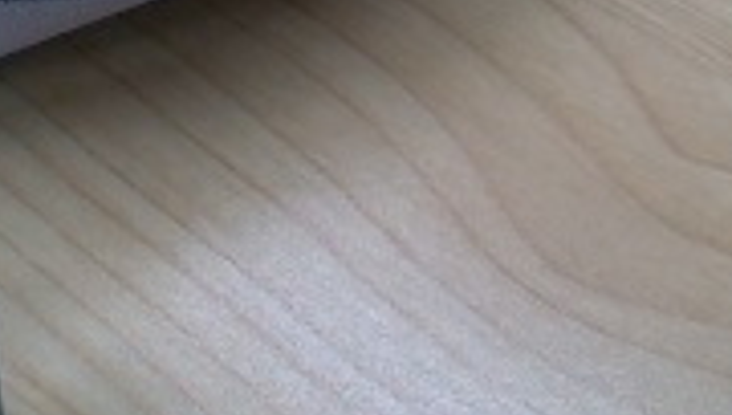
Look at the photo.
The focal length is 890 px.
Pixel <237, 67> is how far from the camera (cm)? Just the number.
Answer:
12.4
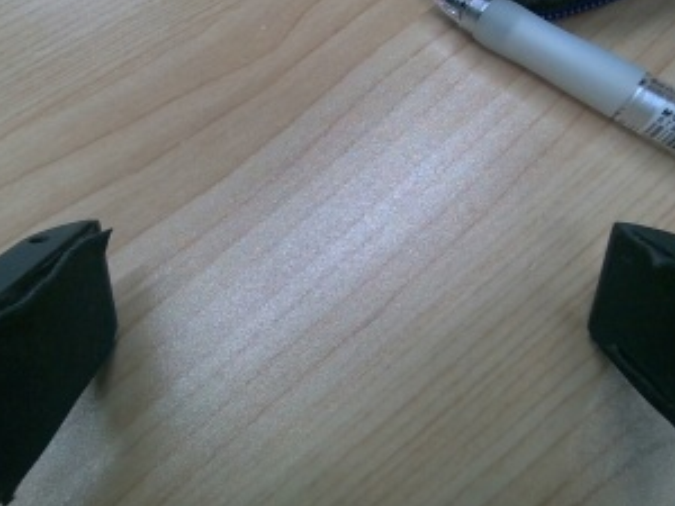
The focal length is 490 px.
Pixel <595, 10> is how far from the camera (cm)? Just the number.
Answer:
13.2
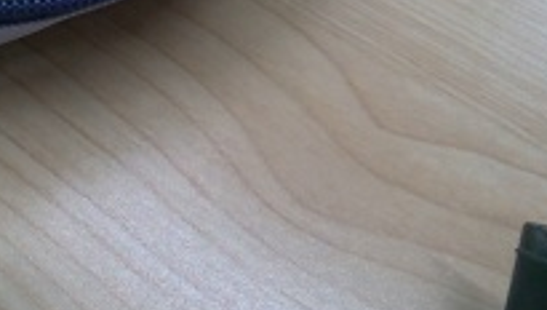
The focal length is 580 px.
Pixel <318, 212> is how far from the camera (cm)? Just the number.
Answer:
11.1
